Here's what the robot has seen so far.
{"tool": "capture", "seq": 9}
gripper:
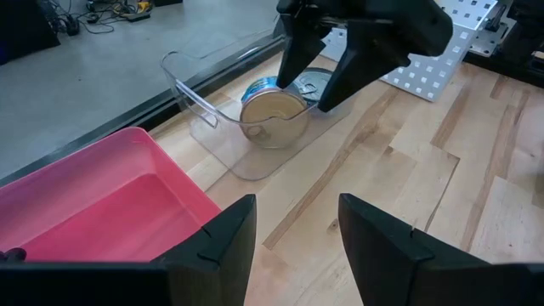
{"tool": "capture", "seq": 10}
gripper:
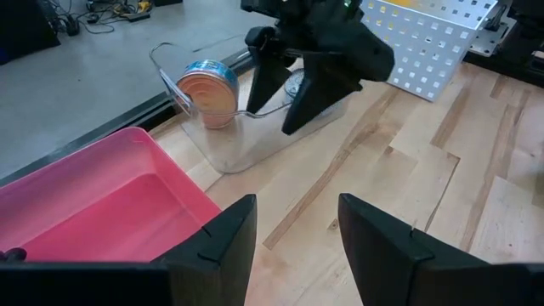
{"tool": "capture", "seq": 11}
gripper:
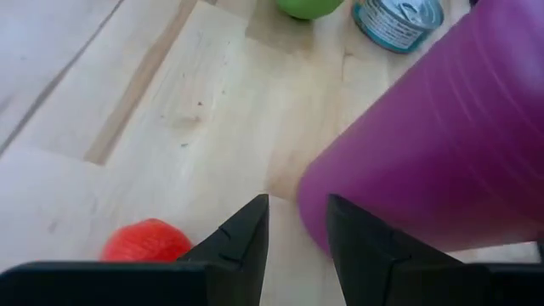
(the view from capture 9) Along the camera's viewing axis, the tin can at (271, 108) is 333 mm out.
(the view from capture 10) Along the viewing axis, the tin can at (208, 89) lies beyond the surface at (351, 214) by 216 mm.
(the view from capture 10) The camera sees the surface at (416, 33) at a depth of 407 mm.
